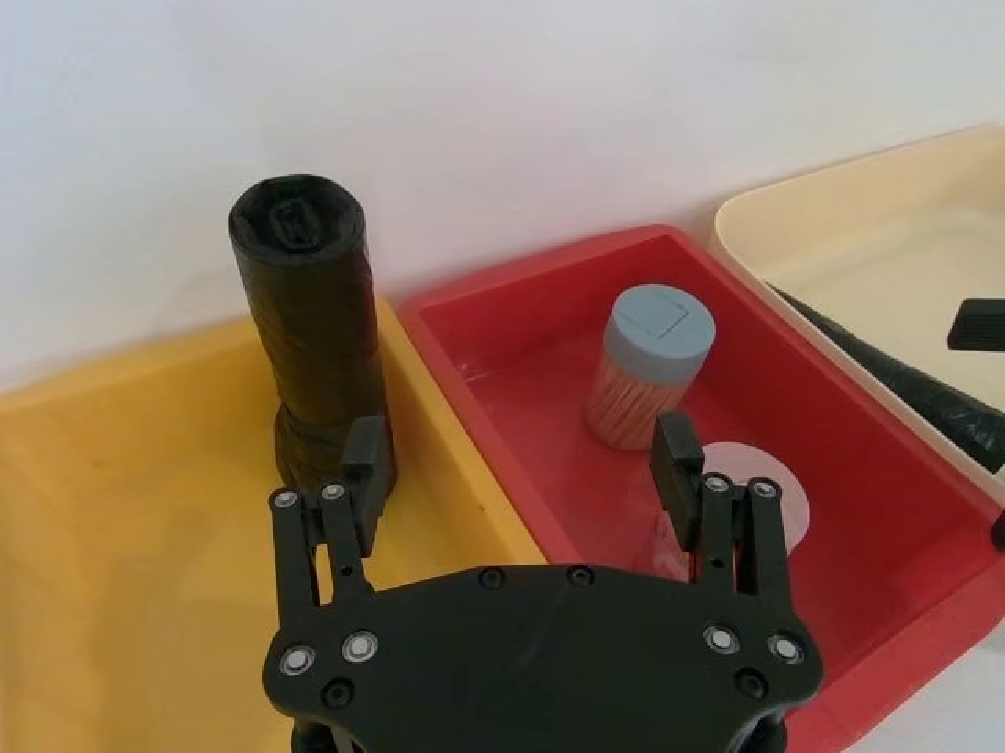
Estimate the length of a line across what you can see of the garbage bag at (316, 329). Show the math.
Actual size ~ 4.0 cm
Edges: (260, 341), (376, 317)
Apparent size = sqrt((376 - 260)**2 + (341 - 317)**2) = 118 px
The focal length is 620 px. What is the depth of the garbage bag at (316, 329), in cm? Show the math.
Distance from the camera = focal length * actual size / apparent size = 620 * 4.0 / 118 = 21.0 cm
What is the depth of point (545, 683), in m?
0.10
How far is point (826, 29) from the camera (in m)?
0.34
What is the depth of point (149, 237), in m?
0.24
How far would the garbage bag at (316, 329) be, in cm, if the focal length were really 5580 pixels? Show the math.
Distance from the camera = focal length * actual size / apparent size = 5580 * 4.0 / 118 = 189.2 cm
